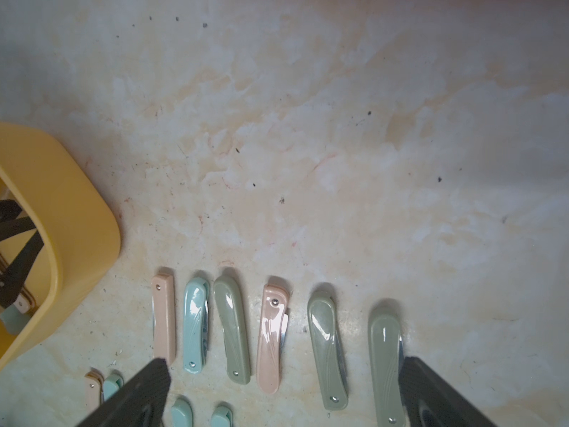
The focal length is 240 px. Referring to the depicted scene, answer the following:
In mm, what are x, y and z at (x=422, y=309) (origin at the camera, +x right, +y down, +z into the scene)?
(101, 66, 171)

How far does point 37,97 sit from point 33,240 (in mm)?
126

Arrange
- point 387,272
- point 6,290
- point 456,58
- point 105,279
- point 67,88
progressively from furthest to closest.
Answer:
point 105,279 > point 67,88 > point 6,290 > point 387,272 > point 456,58

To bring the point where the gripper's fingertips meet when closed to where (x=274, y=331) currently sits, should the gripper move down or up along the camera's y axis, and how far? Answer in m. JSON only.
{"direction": "down", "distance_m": 0.038}

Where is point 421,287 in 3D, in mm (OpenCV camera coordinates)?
(99, 50, 168)

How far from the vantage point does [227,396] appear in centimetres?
23.8

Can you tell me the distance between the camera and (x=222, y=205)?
20.1 cm

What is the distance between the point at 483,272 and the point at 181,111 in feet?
0.806

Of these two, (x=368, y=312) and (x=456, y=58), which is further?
(x=368, y=312)

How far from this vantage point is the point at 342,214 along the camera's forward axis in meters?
0.175

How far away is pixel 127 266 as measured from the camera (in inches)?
9.56

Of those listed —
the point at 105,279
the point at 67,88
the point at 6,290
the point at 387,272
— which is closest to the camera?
the point at 387,272

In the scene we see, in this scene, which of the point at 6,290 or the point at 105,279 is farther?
the point at 105,279

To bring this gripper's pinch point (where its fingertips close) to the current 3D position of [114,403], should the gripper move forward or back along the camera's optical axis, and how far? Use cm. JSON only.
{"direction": "back", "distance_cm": 2.5}

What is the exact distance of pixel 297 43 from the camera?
0.539ft

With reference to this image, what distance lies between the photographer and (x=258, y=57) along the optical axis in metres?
0.173

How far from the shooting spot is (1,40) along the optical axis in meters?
0.234

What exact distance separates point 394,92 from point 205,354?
0.855ft

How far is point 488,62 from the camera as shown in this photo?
13.8cm

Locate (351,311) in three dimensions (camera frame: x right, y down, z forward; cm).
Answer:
(5.4, 7.3, 18.6)

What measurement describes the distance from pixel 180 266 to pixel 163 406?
149mm

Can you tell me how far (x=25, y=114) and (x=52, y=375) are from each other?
0.312 metres

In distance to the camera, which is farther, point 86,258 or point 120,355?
point 120,355

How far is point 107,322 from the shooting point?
0.267m

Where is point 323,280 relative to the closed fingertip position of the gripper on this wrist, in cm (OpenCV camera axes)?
(2.9, -0.5, 9.6)

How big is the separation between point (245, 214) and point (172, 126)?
0.091 meters

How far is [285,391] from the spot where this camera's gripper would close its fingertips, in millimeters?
161
